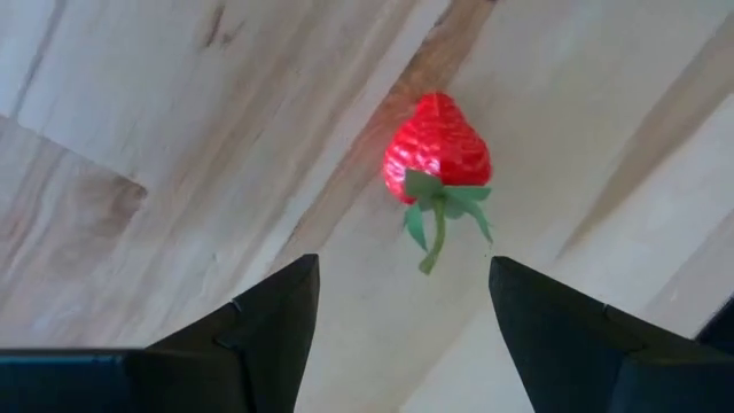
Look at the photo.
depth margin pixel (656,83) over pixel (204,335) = 0.081 metres.
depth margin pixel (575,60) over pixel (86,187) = 0.026 metres.
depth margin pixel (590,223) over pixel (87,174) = 0.055 metres.
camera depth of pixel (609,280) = 0.173 metres.
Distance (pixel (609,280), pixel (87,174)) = 0.209 metres.
